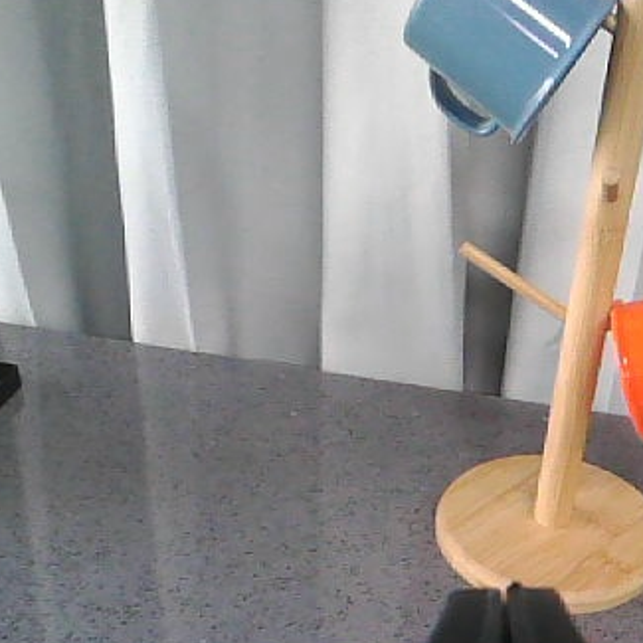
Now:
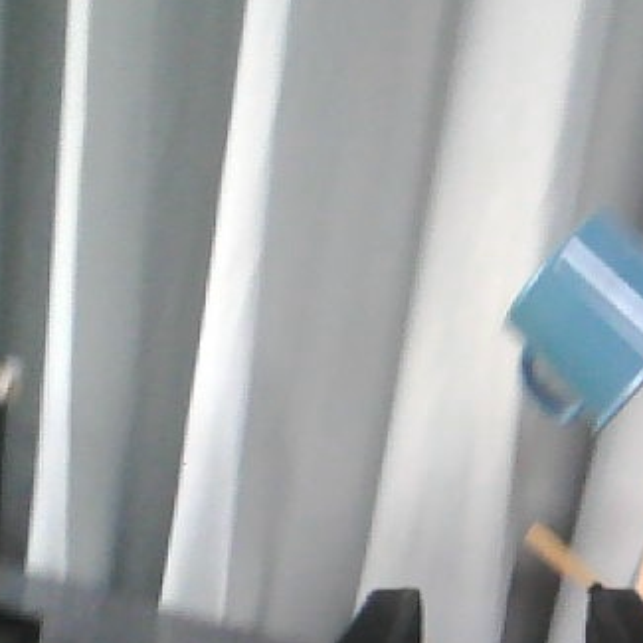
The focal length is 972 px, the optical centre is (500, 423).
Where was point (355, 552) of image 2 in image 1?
[312, 278]
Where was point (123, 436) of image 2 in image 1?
[55, 185]
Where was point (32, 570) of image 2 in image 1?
[2, 319]
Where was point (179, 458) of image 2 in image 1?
[116, 202]
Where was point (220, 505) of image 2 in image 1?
[166, 247]
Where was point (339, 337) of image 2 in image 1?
[253, 56]
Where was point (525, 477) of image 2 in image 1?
[465, 190]
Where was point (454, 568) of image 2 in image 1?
[405, 288]
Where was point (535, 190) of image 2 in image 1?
out of view
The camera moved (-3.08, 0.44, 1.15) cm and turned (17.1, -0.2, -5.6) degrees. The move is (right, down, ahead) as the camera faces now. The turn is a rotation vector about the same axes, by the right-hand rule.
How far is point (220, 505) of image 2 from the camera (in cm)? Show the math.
Same point in image 1: (166, 247)
Lens distortion: small
Corrected for the turn = (166, 247) rotated by (-17.1, 0.2, 5.6) degrees = (179, 508)
Parallax in x = 179 - 220 = -41 px
Pixels from centre = 179 - 500 = -321 px
Depth = (focal length × move right - pixels from centre × move ahead) / parallax = (972 × (-3.08) - (-321) × 1.15) / (-41) = (-2993.76 - (-369.15)) / (-41) = -2624.61 / (-41) = 64.0 cm
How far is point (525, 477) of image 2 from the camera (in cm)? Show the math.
Same point in image 1: (465, 190)
Lens distortion: small
Corrected for the turn = (465, 190) rotated by (-17.1, 0.2, 5.6) degrees = (478, 482)
Parallax in x = 478 - 525 = -47 px
Pixels from centre = 478 - 500 = -22 px
Depth = (focal length × move right - pixels from centre × move ahead) / parallax = (972 × (-3.08) - (-22) × 1.15) / (-47) = (-2993.76 - (-25.3)) / (-47) = -2968.46 / (-47) = 63.2 cm
